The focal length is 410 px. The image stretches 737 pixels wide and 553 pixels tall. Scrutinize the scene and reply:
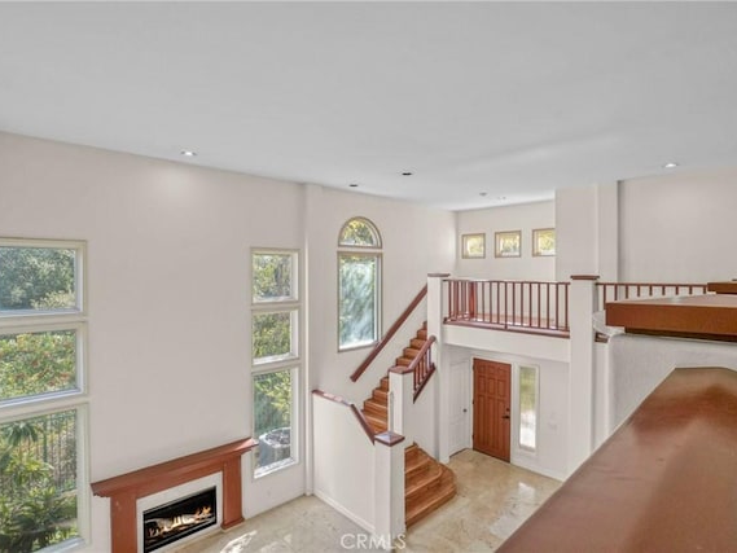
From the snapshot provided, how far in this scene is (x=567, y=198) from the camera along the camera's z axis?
606 centimetres

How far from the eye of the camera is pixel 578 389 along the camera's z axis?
4929 millimetres

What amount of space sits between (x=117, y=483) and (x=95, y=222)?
256 cm

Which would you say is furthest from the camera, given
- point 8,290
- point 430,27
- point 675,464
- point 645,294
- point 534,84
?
point 645,294

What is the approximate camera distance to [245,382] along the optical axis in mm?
5058

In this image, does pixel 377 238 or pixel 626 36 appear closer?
pixel 626 36

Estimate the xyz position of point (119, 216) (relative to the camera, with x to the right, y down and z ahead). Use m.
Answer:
(-2.52, -0.61, 4.09)

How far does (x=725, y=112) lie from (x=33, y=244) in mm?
5830

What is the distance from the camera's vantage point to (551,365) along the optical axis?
20.8 ft

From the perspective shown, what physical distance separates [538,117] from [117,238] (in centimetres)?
406

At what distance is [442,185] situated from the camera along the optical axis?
575 cm

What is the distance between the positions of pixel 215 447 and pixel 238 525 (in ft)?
3.28

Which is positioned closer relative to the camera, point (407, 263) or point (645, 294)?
point (645, 294)

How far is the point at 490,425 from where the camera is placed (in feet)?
23.2

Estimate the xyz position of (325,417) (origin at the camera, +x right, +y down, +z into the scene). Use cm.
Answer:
(-58, 190, 546)

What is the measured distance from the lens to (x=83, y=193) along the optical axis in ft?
12.7

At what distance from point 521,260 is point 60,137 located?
6.80 metres

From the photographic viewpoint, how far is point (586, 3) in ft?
6.04

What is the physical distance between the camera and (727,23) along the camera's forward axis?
2.02 m

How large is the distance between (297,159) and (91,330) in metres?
2.66

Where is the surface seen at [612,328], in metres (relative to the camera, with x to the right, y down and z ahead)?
(0.46, 0.10, 0.77)

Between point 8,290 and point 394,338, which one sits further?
point 394,338

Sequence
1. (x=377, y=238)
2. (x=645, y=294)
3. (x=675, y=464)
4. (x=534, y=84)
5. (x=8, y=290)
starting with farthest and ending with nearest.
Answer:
(x=377, y=238), (x=645, y=294), (x=8, y=290), (x=534, y=84), (x=675, y=464)
